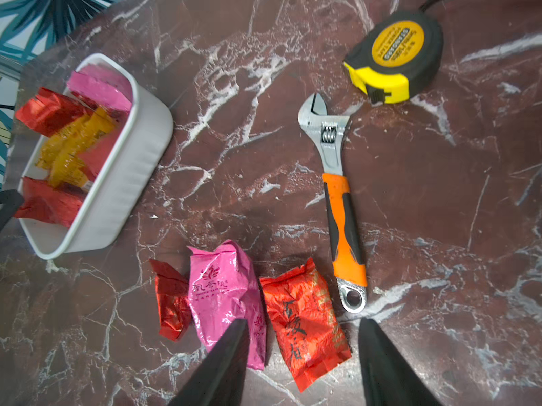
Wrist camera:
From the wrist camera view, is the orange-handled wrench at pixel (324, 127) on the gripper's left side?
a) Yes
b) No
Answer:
b
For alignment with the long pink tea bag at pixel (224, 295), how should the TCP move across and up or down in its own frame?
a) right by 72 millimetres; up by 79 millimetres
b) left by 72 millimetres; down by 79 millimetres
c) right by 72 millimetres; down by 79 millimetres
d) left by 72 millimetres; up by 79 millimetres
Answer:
b
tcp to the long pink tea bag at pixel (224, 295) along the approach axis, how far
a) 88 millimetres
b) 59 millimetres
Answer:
a
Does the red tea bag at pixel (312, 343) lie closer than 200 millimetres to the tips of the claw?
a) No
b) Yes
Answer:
b
